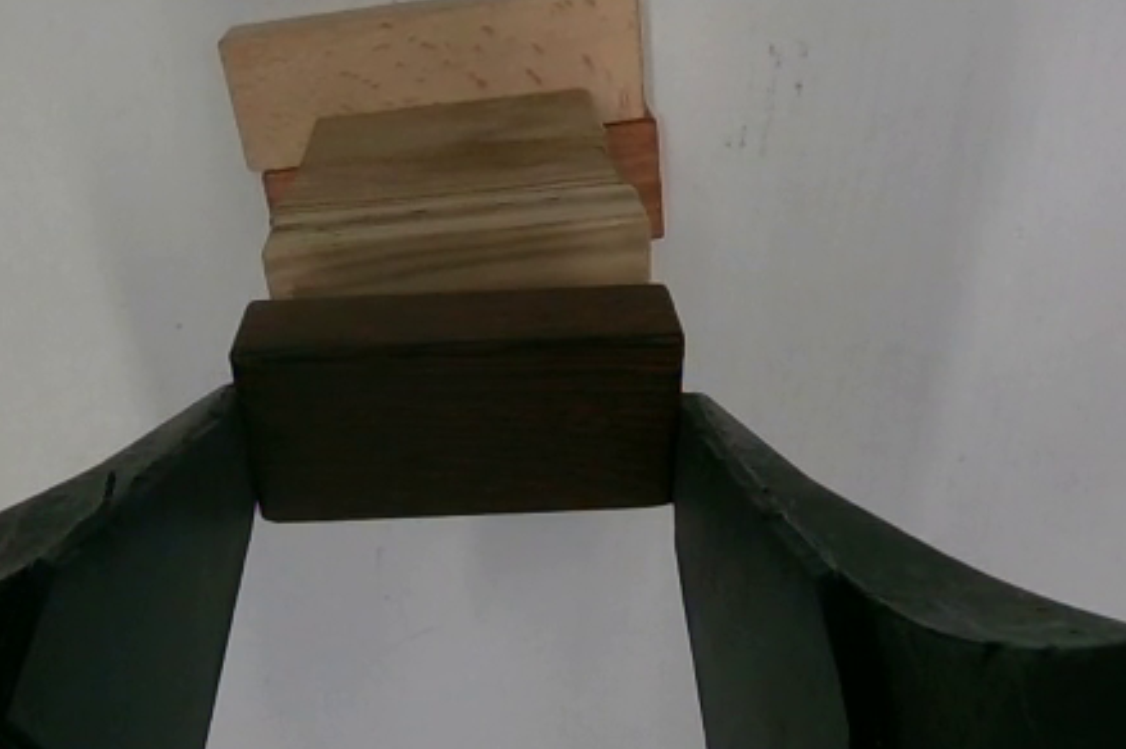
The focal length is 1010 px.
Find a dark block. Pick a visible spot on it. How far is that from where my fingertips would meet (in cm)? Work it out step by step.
Where the fingertips would meet: at (463, 409), depth ≈ 14.9 cm
Dark block: at (521, 398), depth ≈ 13.7 cm
Ahead = object depth - fingertip depth = 13.7 - 14.9 = -1.2 cm
Right of the fingertips ≈ 0.8 cm
Down from the fingertips ≈ -0.3 cm
Distance = √(ahead² + right² + down²) = √((-1.2)² + 0.8² + (-0.3)²) = 1.5 cm
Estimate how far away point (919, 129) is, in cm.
24.3
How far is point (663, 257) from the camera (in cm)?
25.5
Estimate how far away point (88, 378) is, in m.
0.264
